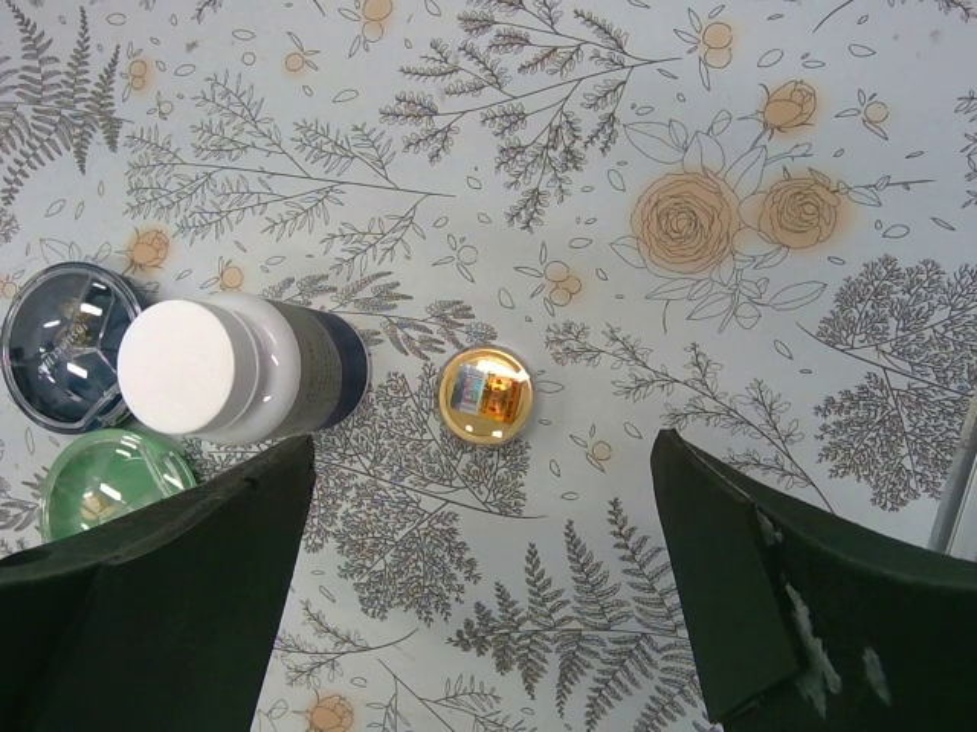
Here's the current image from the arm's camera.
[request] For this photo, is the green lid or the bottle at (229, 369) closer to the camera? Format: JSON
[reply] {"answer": "bottle"}
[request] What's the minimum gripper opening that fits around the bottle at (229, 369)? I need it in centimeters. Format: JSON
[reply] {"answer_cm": 4.7}
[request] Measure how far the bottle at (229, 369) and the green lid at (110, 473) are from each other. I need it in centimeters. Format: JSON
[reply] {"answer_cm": 13.9}
